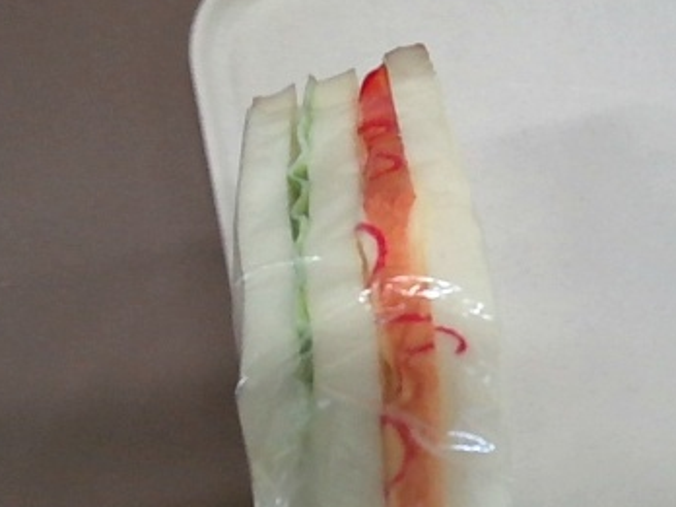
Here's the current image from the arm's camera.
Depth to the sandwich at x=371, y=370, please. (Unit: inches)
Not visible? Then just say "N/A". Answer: Roughly 5.0 inches.
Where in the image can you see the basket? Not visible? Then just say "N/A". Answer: N/A
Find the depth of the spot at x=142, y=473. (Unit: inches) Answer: Roughly 11.4 inches.
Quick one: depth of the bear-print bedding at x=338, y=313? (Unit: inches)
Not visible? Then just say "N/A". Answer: N/A
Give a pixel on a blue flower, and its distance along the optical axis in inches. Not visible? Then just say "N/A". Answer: N/A
